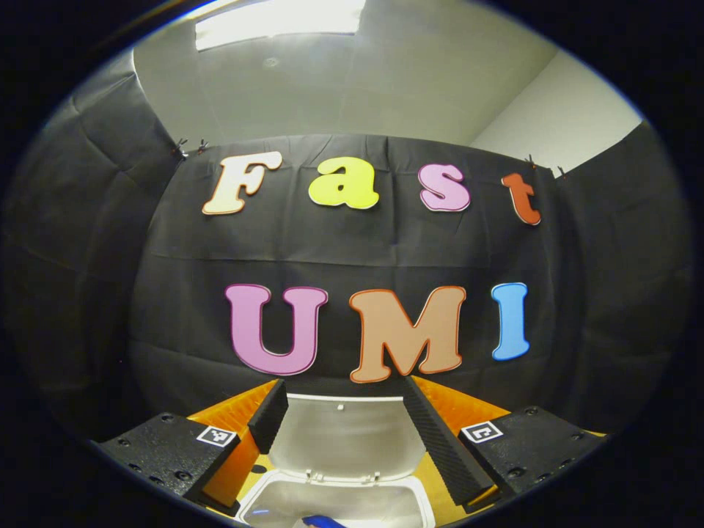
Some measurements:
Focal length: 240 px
**Estimate the true distance between the spot at column 279, row 153 and the spot at column 293, row 301. Answer in a sentence.**
Going straight from the spot at column 279, row 153 to the spot at column 293, row 301 covers 599mm.

**Guess how far the spot at column 293, row 301 is from the lens. Answer in a sentence.**
The spot at column 293, row 301 has a depth from the camera of 577mm.

**How much greater is the camera distance to the spot at column 273, row 125 than to the spot at column 279, row 153? Answer in a sentence.**
The front-to-back separation from the spot at column 279, row 153 back to the spot at column 273, row 125 is 894mm.

**How far from the spot at column 439, row 114 is the spot at column 332, row 117? Answer in a sentence.**
The distance from the spot at column 332, row 117 to the spot at column 439, row 114 is 935mm.

**What's the z-distance of the spot at column 365, row 205 from the camera? Answer in a sentence.**
Seen from the camera, the spot at column 365, row 205 lies at a depth of 670mm.

**Tell me which of the spot at column 439, row 114 and the spot at column 393, row 292 is more distant from the lens. Answer in a sentence.**
Looking at the spot at column 439, row 114 and the spot at column 393, row 292, the one further back is the spot at column 439, row 114.

**How far is the spot at column 332, row 117 from where the picture was taken? Answer in a sentence.**
The spot at column 332, row 117 appears at a camera distance of 1606mm.

